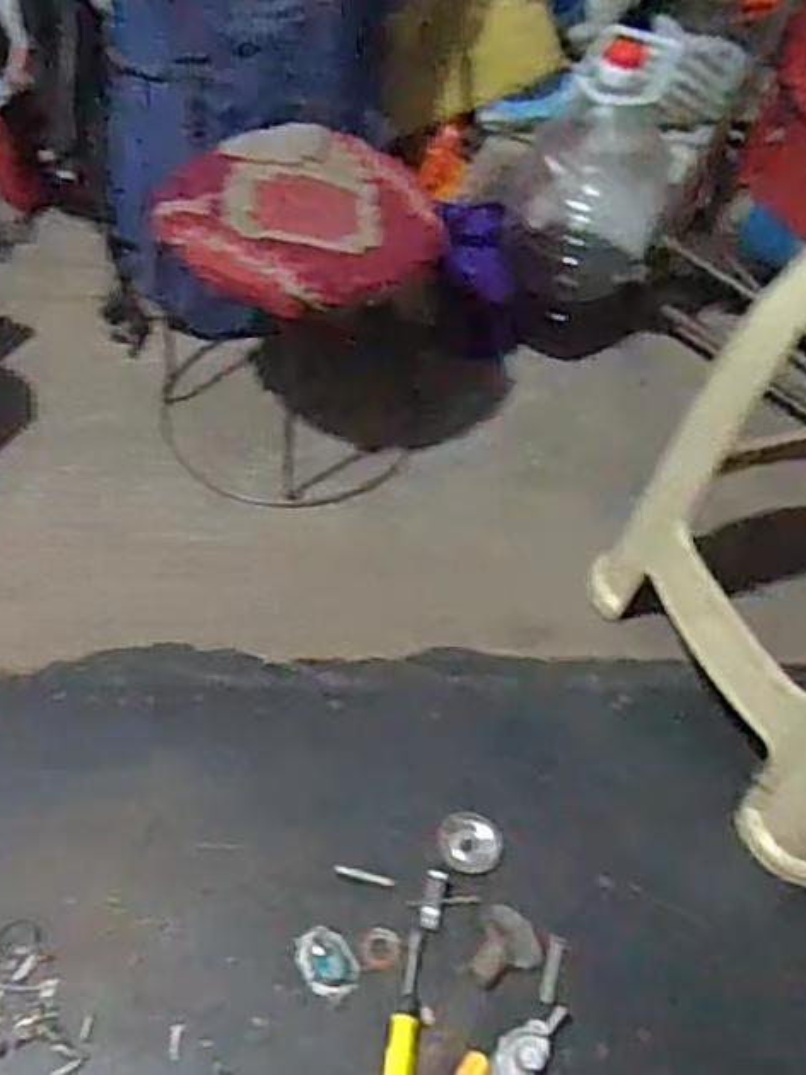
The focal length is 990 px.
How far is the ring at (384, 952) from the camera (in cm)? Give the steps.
Edges: (381, 926), (381, 972)
Real size ≈ 3.3 cm
Size in the image = 972 - 926 = 46 px
Distance from the camera = focal length × real size / size in the image = 990 × 3.3 / 46 = 71.0 cm
